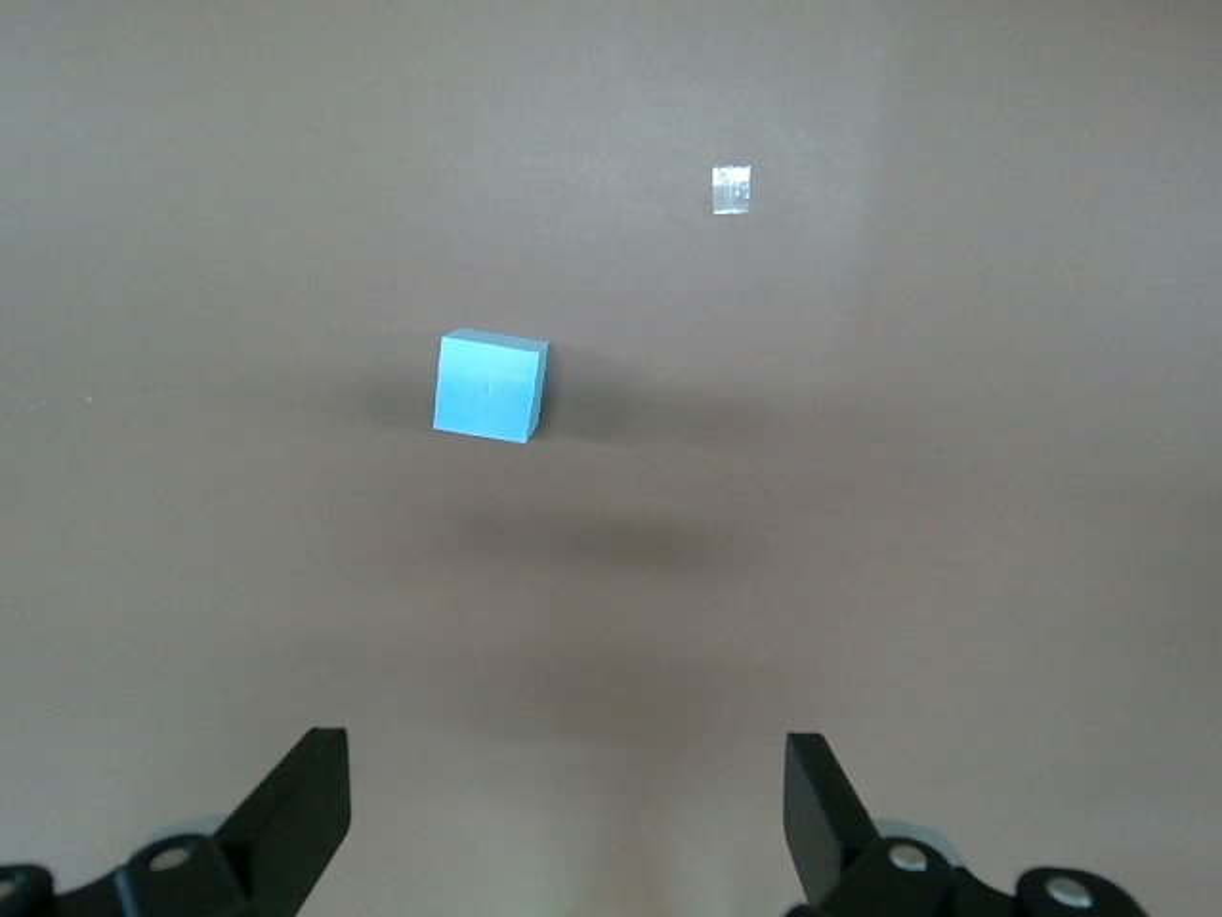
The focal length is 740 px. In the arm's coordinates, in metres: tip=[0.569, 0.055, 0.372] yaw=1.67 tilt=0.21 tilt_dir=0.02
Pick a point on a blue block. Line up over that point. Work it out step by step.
Blue block: at (489, 384)
Where the gripper would land: (610, 396)
Error right in the image ≈ -0.075 m
Error up in the image ≈ 0.021 m
Image right, in the arm's axes = (cos(yaw), sin(yaw)) = (cos(1.67), sin(1.67)) = (-0.099, 0.995)
Image up, in the arm's axes = (-sin(yaw), cos(yaw)) = (-0.995, -0.099)
Move = error right × image right + error up × image up = -0.075 × (-0.099, 0.995) + 0.021 × (-0.995, -0.099) = (-0.013, -0.077) m
Target = tip + move = (0.569, 0.055) + (-0.013, -0.077) = (0.556, -0.022) m
Length of the move = √((-0.013)² + (-0.077)²) = 0.078 m
Lined up before moving (within 0.02 m)? 0.078 ≥ 0.02, so no
